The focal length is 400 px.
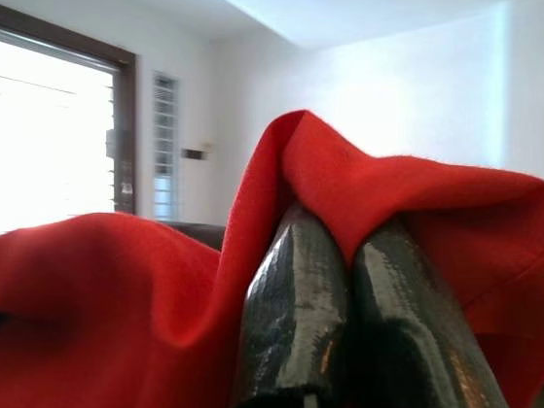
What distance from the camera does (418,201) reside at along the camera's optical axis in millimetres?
68

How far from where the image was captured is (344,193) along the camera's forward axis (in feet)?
0.224

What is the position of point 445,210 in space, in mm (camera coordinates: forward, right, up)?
(73, 32, -1)

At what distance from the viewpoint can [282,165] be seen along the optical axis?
0.084 meters

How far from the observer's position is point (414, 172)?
0.072 meters

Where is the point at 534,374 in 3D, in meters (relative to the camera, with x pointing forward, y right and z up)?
(0.078, 0.053, -0.034)

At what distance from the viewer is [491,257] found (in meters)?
0.074

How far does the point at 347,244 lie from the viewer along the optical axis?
0.211 feet

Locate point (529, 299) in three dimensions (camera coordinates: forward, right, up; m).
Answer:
(0.074, 0.049, -0.018)

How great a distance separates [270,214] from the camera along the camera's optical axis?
83 millimetres

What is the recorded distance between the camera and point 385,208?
6.5 centimetres

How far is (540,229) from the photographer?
7.2 cm
